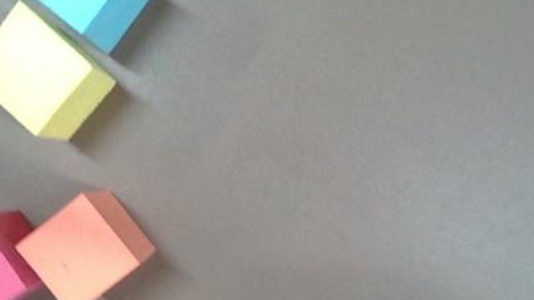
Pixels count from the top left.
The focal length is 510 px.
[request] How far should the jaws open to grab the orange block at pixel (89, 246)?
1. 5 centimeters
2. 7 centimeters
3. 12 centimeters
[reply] 2
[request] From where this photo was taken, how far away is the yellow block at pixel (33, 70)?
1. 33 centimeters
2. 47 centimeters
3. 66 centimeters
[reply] 1
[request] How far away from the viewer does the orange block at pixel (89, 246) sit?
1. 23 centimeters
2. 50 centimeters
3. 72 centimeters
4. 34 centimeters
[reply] 4
